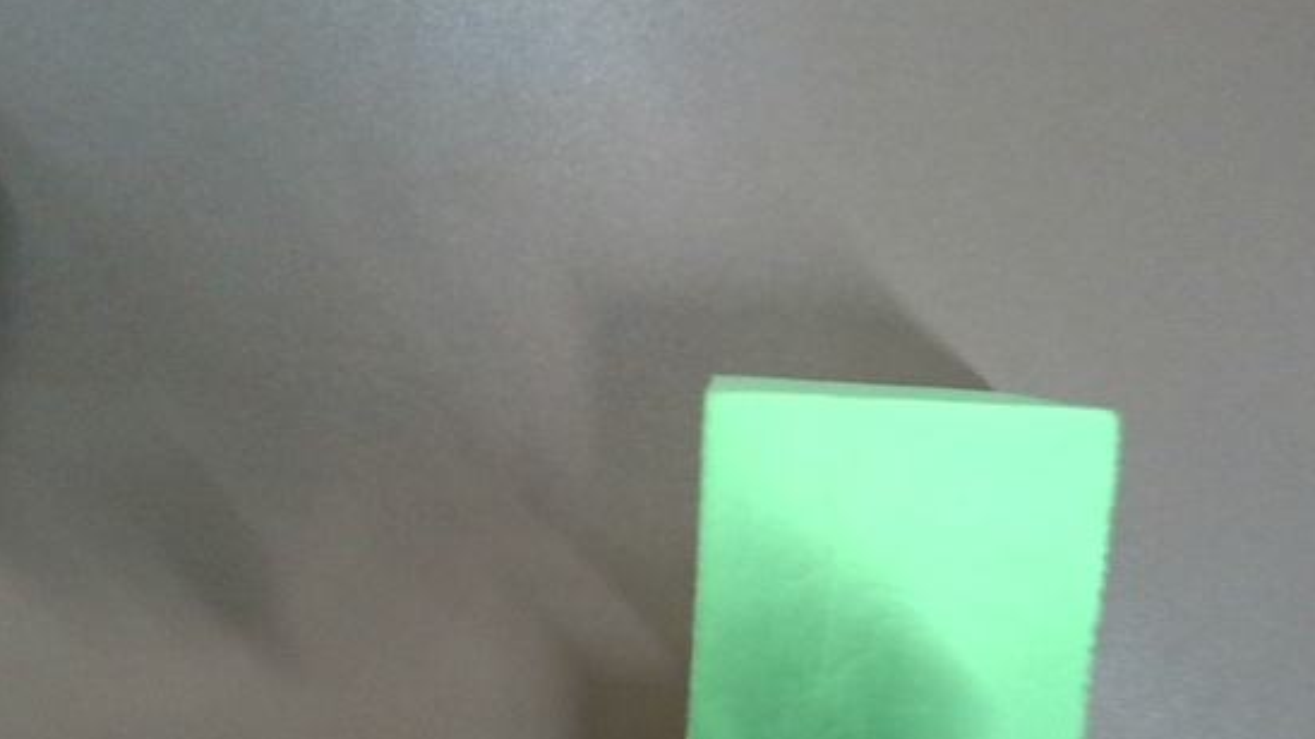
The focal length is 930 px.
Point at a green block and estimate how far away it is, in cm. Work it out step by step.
Pixel: (903, 541)
Edges: (698, 574), (1100, 602)
Span in the image = √((1100 − 698)² + (602 − 574)²) = 403 px
True span ≈ 5.8 cm
Depth = focal length × true span ÷ span in the image = 930 × 5.8 ÷ 403 = 13.4 cm
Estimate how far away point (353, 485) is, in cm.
19.7
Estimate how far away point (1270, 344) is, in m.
0.19
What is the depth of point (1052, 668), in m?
0.14
